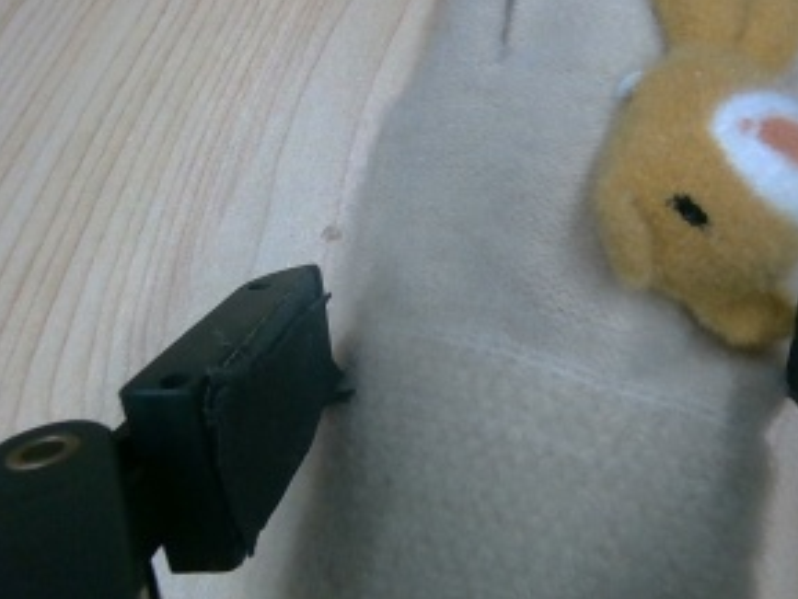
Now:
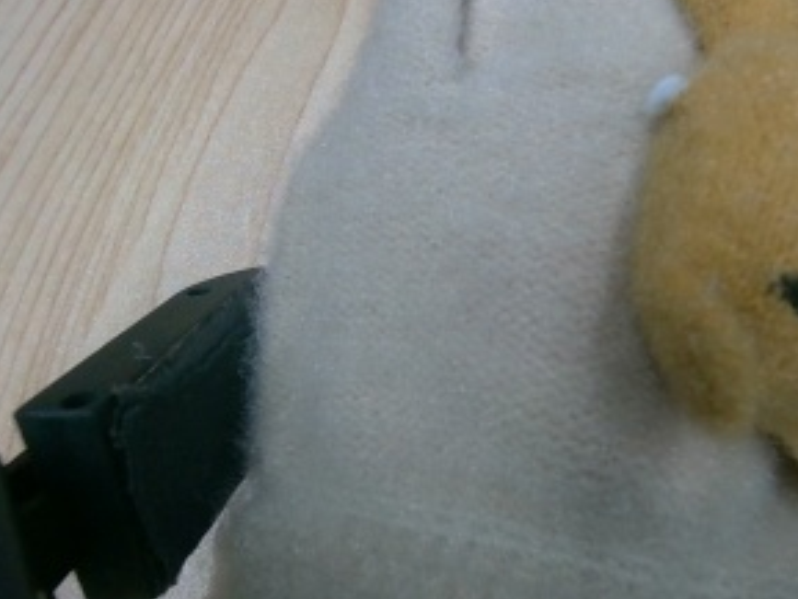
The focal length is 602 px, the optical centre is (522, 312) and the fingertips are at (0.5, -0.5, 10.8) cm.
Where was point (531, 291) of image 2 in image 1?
[536, 202]
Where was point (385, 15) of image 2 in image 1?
[452, 13]
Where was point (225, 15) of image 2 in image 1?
out of view
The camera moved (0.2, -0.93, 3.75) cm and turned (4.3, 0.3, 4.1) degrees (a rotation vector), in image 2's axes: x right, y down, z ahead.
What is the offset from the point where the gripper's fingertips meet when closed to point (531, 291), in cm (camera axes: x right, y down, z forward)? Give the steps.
In image 1: (536, 202)
Lens distortion: small
With the camera's turn undone = (536, 202) rotated by (-4.3, -0.3, -4.1) degrees = (527, 248)
Parallax in y = 248 - 291 = -43 px
Pixels from centre = 248 - 312 = -64 px
Depth = (focal length × move down - pixels from centre × move ahead) / parallax = (602 × (-0.93) - (-64) × 3.75) / (-43) = (-559.86 - (-240)) / (-43) = -319.86 / (-43) = 7.4 cm
Right of the camera = (x - centre x) × depth / focal length = (531 - 522) × 7.4 / 602 = 0.1 cm
Down from the camera = (y - centre y) × depth / focal length = (291 - 312) × 7.4 / 602 = -0.3 cm
From the fingertips = (right, down, depth) - fingertips = (0.1, -0.3, 7.4) - (0.5, -0.5, 10.8) = (-0.4, 0.2, -3.4) cm
Would closing now pinch that exact spot? maybe
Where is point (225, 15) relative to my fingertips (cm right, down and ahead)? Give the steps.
In image 1: out of view, so can't triangulate
Depth by eye ≈ 12.3 cm
Right of the camera = (x - centre x) × depth / focal length = (225 - 522) × 12.3 / 602 = -6.1 cm
Down from the camera = (y - centre y) × depth / focal length = (15 - 312) × 12.3 / 602 = -6.1 cm
From the fingertips = (right, down, depth) - fingertips = (-6.1, -6.1, 12.3) - (0.5, -0.5, 10.8) = (-6.6, -5.6, 1.5) cm
Would closing now pinch that exact spot? no
